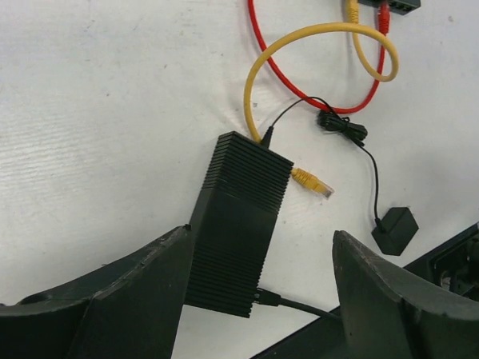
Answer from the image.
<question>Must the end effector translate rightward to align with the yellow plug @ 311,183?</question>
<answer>Yes.</answer>
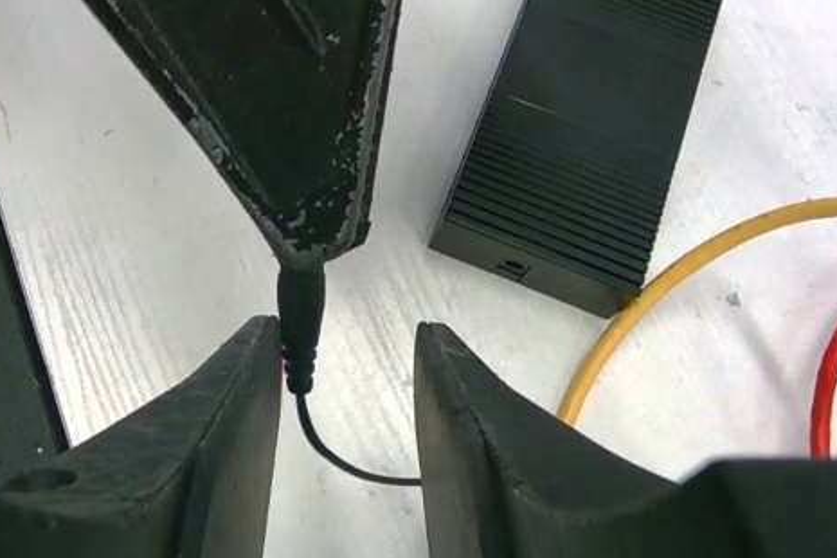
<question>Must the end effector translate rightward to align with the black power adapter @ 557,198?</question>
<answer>Yes.</answer>
